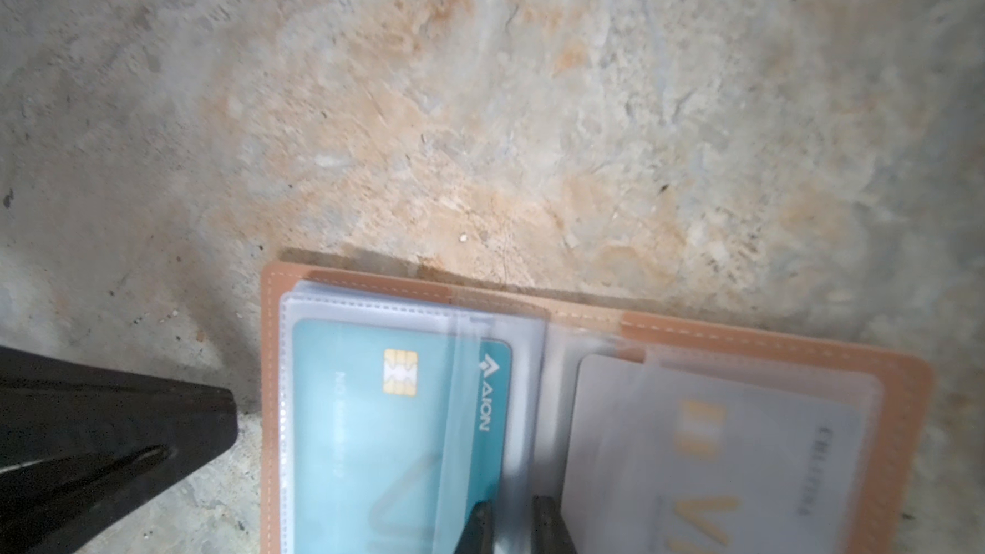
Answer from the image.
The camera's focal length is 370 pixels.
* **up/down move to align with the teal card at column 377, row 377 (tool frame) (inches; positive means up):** +0.9
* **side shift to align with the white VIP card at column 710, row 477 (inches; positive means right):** +1.9
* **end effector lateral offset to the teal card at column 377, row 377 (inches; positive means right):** -1.5
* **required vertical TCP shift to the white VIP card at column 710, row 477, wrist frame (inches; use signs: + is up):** +0.4
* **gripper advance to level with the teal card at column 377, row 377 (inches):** 0.9
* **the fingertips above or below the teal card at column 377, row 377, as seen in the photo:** below
